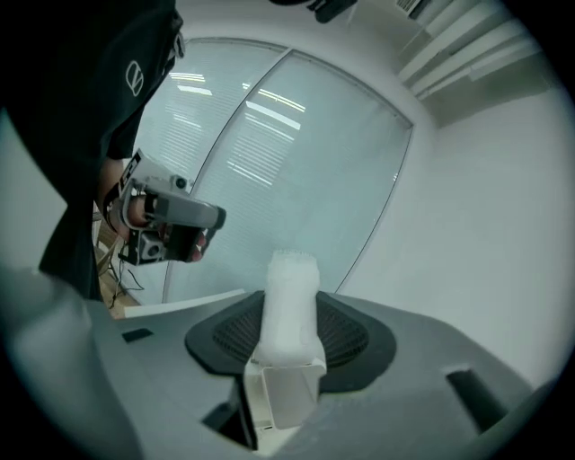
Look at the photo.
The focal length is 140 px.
The camera's distance to the point at (412, 254) comes out to 0.664 m.
The camera's distance to the point at (225, 232) comes out to 0.724 m.
distance from the point at (177, 160) to the point at (225, 232) is roughly 0.554 m
In camera coordinates, the point at (177, 160) has a depth of 0.646 m.
The point at (349, 284) lies at roughly 0.794 m from the camera.
distance from the point at (412, 254) to the point at (358, 110) is roughly 0.995 m
Looking through the camera, the point at (332, 225) is about 0.755 m away.
